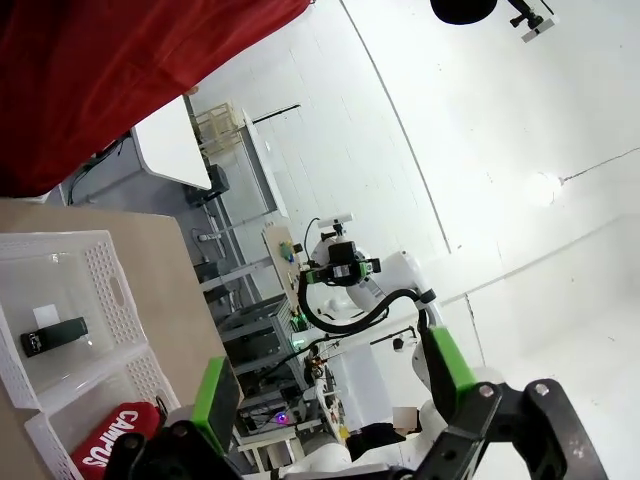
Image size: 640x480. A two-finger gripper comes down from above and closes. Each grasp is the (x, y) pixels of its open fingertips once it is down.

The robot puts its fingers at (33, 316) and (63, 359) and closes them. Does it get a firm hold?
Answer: Yes

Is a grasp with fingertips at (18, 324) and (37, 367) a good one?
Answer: No

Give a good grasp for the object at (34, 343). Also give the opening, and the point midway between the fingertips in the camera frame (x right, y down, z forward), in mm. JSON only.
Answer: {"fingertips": [[49, 319], [60, 352]], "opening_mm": 51, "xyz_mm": [-381, 130, 413]}

